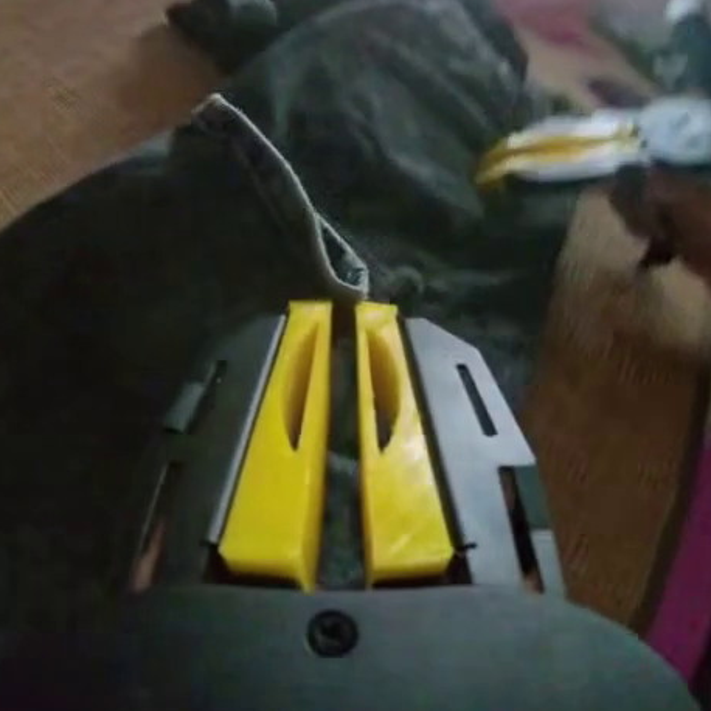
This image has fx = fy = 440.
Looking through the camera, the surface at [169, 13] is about 0.44 m away.
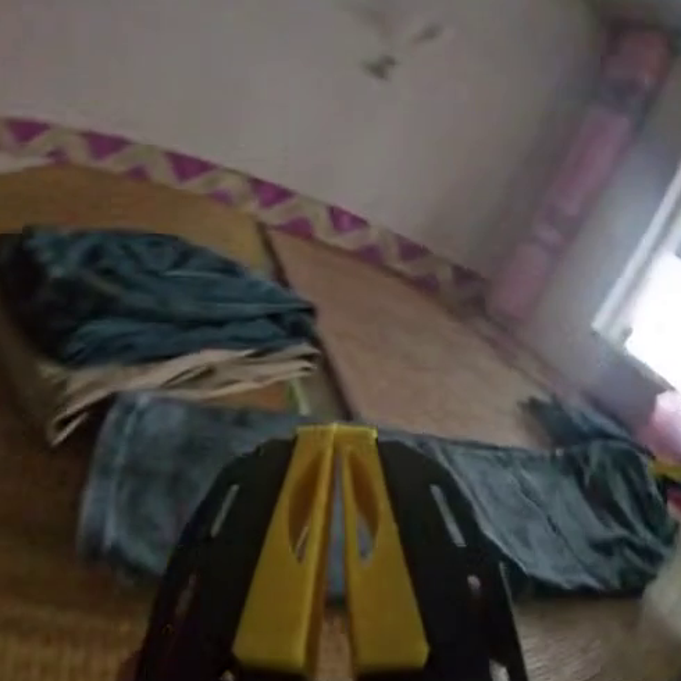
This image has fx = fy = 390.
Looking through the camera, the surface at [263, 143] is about 1.93 m away.
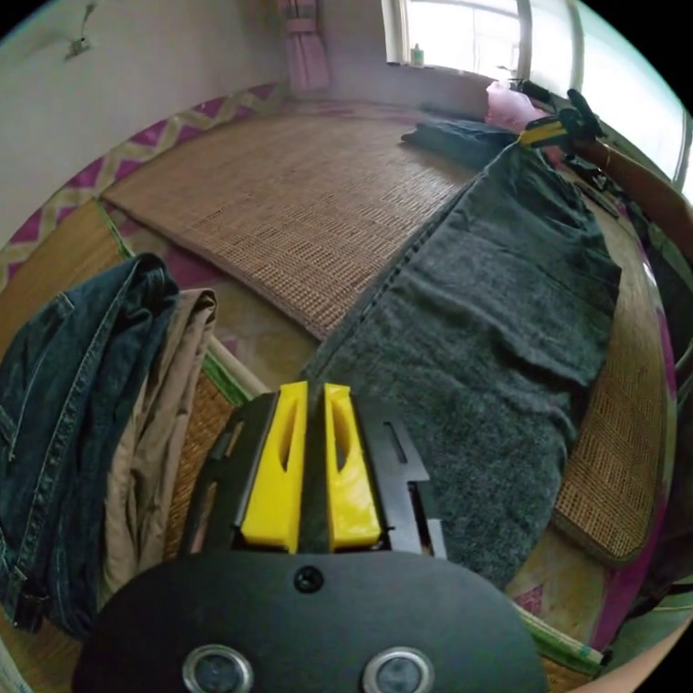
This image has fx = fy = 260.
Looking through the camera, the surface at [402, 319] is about 0.29 m away.
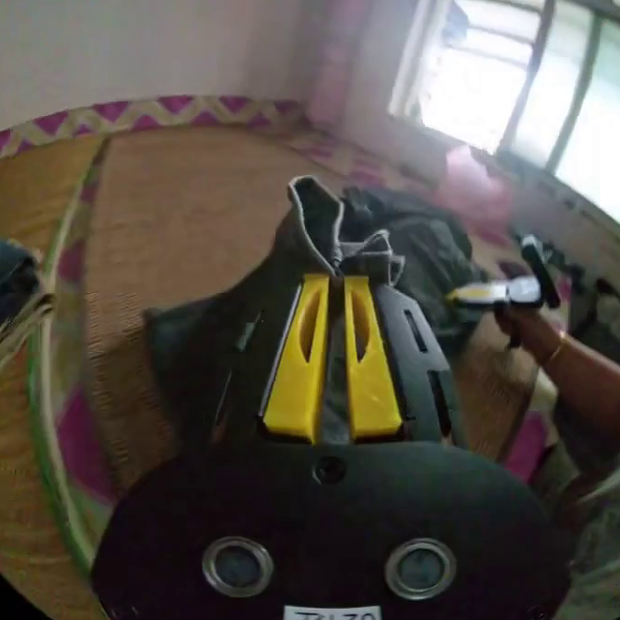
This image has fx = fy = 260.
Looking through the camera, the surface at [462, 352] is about 0.51 m away.
